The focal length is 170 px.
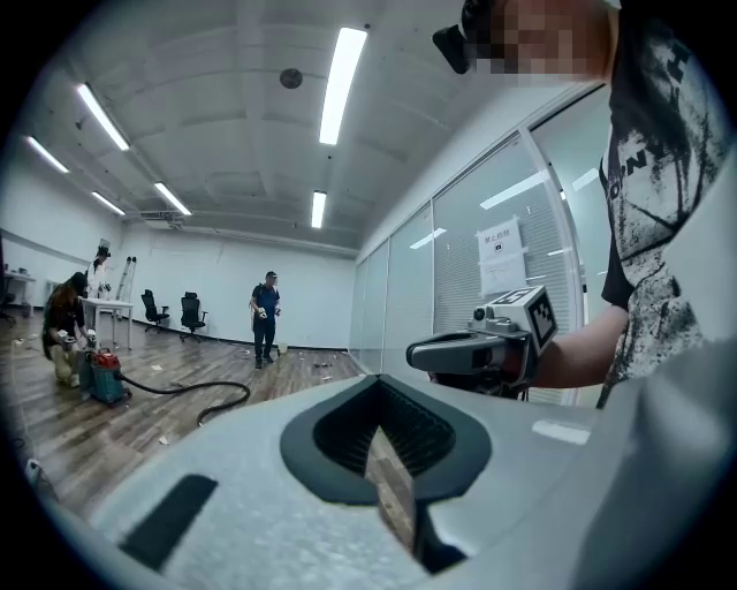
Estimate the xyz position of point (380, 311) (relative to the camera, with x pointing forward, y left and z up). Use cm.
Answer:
(287.2, -9.6, -28.9)

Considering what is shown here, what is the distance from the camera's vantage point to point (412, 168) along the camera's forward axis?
2246 millimetres

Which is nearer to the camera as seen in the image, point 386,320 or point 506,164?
point 506,164

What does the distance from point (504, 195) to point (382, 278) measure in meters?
2.153

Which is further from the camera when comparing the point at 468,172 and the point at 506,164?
the point at 468,172

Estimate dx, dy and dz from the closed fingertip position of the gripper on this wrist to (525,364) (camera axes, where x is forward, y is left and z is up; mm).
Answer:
(42, -162, -26)

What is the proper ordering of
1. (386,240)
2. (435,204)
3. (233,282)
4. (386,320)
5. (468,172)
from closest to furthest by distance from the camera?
(468,172) < (435,204) < (386,320) < (386,240) < (233,282)

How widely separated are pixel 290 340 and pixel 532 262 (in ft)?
15.950

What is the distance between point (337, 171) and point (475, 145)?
8.567 feet

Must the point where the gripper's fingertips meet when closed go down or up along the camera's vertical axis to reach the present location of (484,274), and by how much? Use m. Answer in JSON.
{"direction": "up", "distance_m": 0.194}

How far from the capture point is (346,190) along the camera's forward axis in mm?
3450

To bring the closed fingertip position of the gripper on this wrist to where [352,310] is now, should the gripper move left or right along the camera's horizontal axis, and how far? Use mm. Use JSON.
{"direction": "left", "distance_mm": 596}

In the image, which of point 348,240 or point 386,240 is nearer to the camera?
point 386,240

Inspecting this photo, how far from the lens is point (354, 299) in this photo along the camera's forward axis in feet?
15.534

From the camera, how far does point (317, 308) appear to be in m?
4.557

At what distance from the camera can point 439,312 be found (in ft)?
5.074

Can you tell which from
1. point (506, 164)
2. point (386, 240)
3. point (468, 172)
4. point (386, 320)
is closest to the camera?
point (506, 164)

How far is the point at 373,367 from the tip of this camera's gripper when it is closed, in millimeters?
2996

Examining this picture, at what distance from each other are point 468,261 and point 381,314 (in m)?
1.747

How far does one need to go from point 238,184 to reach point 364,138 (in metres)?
3.060

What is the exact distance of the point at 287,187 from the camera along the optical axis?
3.328m

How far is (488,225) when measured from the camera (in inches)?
43.52

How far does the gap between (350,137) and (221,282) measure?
14.581ft

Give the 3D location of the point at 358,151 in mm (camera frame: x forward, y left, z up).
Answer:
(2470, 274, 2427)

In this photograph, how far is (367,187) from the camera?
10.873 feet

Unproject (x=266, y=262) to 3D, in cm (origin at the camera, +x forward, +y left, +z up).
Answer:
(415.3, 286.7, 85.4)

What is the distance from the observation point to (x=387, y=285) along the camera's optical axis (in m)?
2.719
